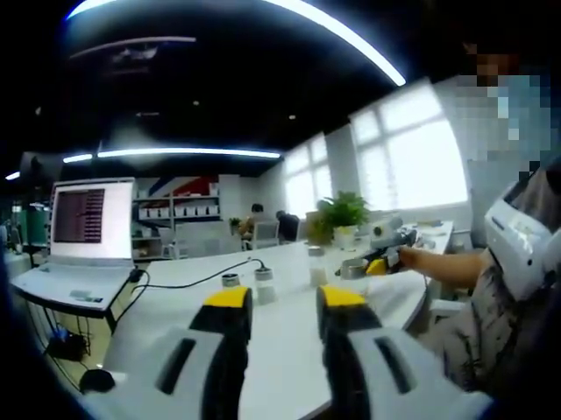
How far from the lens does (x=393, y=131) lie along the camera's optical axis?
2243 millimetres

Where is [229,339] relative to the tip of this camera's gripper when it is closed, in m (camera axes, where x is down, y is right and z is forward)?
(0.001, -0.020, -0.068)

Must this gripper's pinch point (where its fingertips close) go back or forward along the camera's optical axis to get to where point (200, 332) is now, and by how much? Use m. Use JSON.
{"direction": "back", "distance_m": 0.069}

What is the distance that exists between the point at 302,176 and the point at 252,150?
1396 millimetres

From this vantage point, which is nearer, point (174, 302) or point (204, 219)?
point (174, 302)

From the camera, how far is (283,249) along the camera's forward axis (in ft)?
4.209

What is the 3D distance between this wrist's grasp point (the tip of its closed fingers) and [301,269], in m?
0.647

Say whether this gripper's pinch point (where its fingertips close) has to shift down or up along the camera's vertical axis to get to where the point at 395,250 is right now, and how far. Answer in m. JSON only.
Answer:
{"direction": "down", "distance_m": 0.040}

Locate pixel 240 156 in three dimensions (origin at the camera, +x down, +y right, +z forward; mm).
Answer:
(-1491, -1301, 5080)

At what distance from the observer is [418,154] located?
6.413 feet

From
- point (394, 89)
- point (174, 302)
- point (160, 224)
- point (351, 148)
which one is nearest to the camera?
point (174, 302)

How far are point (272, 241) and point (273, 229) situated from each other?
0.181 metres

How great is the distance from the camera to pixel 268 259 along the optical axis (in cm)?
100.3

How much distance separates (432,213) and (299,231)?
7.136 feet

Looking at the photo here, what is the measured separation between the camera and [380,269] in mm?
295

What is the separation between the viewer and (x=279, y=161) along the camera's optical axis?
5.041 meters

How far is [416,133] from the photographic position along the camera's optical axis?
6.296ft

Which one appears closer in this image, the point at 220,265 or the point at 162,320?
the point at 162,320

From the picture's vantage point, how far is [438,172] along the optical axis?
1.729 meters

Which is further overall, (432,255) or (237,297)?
(432,255)

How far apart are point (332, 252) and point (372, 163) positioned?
2197 mm

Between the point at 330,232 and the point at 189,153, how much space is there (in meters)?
4.433

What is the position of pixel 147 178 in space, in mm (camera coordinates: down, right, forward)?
(-842, -4059, 4248)

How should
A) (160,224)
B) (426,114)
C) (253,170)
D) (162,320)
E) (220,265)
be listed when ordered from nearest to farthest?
(162,320) → (220,265) → (426,114) → (160,224) → (253,170)

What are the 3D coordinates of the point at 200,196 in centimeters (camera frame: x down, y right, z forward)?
(-31.8, -244.6, 487.5)

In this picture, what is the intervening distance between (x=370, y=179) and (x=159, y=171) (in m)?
5.397

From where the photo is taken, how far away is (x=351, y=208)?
113.0 centimetres
